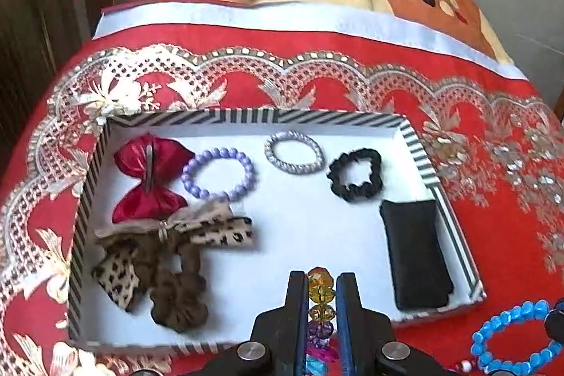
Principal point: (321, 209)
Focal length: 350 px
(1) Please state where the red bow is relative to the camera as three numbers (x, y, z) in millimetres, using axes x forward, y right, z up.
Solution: (301, -153, 38)
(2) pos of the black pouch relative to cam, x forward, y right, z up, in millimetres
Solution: (278, 84, -62)
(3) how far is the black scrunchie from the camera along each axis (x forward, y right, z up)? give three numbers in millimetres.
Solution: (339, 31, 7)
